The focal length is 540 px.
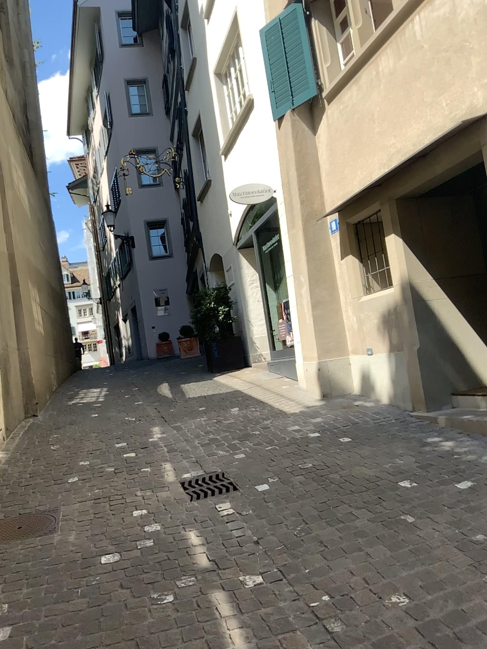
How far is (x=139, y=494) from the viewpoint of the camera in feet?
13.1

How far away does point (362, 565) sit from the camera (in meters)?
2.68

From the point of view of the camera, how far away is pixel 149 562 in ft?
9.52

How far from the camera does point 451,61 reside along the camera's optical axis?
436 centimetres

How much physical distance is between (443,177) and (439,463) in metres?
2.50

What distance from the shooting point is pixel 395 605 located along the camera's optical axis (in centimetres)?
233

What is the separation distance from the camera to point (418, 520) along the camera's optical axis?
3.06 meters

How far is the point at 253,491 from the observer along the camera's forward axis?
382 cm

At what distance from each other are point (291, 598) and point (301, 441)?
7.77 feet

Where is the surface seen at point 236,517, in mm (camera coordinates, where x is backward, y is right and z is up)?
(-3436, -54, -1236)

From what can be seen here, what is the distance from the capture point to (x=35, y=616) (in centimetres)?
249

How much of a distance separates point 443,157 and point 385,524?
10.0 feet

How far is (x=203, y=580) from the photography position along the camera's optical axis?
269cm

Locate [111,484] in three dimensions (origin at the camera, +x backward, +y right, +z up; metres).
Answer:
(-4.26, -1.05, -1.27)

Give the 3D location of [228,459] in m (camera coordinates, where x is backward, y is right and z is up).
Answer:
(-4.62, -0.14, -1.16)

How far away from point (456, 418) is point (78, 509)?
3.27m
